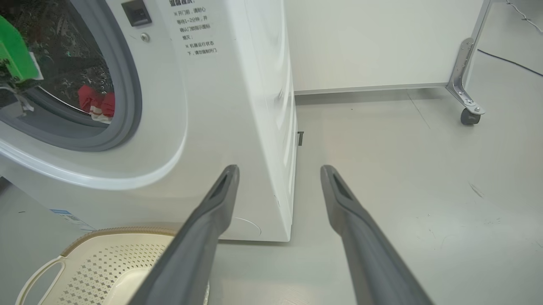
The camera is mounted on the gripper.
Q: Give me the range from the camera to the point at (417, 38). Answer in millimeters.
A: Approximately 604 millimeters.
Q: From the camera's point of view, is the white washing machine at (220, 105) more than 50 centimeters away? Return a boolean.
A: False
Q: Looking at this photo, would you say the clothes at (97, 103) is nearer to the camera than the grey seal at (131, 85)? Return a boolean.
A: False
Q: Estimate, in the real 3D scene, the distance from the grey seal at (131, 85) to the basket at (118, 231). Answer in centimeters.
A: About 29.0 centimeters.
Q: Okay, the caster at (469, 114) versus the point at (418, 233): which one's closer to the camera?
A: It looks like the point at (418, 233) is nearer.
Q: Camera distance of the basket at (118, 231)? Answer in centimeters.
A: I'd say 37.0 centimeters.
